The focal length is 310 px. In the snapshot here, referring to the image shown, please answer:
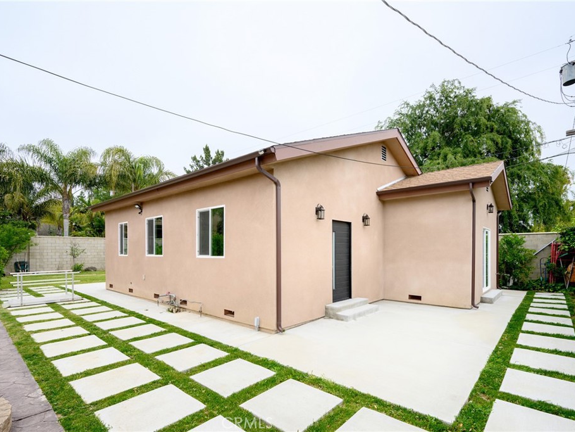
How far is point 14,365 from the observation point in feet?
13.0

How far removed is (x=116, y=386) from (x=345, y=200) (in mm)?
5119

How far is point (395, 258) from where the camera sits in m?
8.03

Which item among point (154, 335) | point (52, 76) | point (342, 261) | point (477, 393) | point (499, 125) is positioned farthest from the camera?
point (499, 125)

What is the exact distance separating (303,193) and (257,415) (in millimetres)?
3760

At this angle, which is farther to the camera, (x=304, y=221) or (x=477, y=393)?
(x=304, y=221)

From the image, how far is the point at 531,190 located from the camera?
52.7 ft

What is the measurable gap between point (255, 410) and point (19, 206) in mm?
20007

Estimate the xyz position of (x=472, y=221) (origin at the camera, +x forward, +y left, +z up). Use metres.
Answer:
(6.76, -4.06, -0.12)

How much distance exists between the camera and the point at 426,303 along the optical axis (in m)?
7.41

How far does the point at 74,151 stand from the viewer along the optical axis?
743 inches

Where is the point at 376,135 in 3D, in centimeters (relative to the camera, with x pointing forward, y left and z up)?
(729, -208, 189)

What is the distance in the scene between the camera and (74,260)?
658 inches

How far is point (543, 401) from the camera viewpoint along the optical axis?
281 centimetres

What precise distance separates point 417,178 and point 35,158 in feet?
65.1

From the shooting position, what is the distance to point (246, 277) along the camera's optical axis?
566 cm

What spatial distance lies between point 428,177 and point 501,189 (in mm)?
2591

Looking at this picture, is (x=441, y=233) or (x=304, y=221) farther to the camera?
(x=441, y=233)

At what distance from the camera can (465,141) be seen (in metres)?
17.0

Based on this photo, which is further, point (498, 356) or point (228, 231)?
point (228, 231)

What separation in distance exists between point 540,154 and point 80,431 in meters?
21.2

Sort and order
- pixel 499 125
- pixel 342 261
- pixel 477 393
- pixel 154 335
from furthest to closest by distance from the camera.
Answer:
pixel 499 125 > pixel 342 261 > pixel 154 335 > pixel 477 393

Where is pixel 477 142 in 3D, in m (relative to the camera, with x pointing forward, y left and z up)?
(16.61, -10.22, 3.97)
